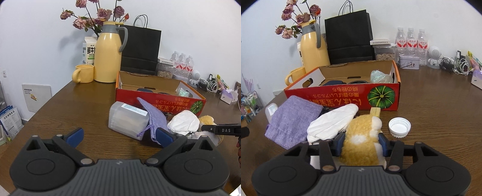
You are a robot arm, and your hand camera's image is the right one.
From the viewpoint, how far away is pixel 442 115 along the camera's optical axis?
22.1cm

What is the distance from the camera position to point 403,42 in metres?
0.510

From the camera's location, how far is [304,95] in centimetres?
27.6

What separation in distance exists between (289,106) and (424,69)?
619mm

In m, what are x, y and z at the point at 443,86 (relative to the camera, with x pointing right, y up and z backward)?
(0.312, 0.084, -0.336)

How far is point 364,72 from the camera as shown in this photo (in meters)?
0.442

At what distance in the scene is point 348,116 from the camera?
0.198 m

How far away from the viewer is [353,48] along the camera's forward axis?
0.539 meters

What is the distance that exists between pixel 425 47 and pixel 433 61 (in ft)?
0.331

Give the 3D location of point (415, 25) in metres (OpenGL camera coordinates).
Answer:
(0.313, 0.490, -0.462)

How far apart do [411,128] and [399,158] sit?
0.159 m

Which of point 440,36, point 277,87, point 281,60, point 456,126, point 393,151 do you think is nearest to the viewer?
point 393,151

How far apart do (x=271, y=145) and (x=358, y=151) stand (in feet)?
0.792

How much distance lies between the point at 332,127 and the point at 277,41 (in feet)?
3.612

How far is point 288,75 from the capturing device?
484 mm

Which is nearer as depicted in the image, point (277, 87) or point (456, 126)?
point (456, 126)

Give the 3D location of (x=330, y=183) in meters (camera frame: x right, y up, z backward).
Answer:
(-0.015, -0.035, -0.044)

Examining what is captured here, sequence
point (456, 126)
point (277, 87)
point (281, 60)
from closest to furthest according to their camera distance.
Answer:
point (456, 126) < point (281, 60) < point (277, 87)

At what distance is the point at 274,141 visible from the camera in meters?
0.164

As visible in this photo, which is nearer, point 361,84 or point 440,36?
point 361,84

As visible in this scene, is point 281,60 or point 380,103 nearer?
point 380,103

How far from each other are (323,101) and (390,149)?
22.8 centimetres

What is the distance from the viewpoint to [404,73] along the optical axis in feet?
1.530
